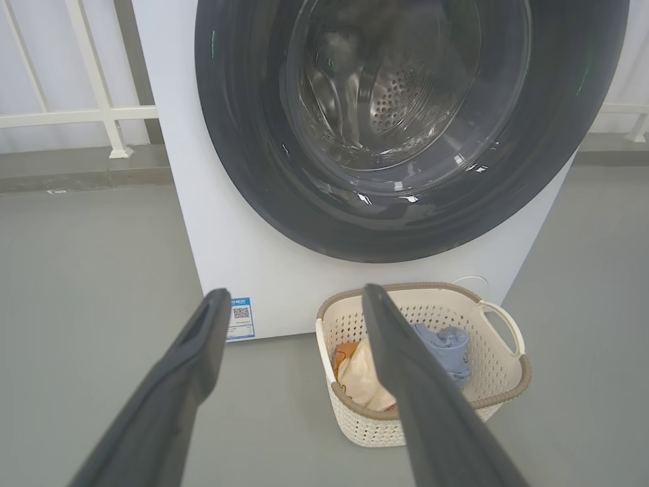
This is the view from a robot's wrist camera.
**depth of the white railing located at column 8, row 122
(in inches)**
Approx. 37 in.

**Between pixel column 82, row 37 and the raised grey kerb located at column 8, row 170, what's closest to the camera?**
Pixel column 82, row 37.

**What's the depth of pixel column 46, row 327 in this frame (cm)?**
Approx. 61 cm.

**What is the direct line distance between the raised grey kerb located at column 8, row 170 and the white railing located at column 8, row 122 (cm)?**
Approx. 16 cm.

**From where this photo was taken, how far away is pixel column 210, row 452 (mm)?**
Approx. 462 mm.

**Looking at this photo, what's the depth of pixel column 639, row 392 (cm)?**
Approx. 57 cm.

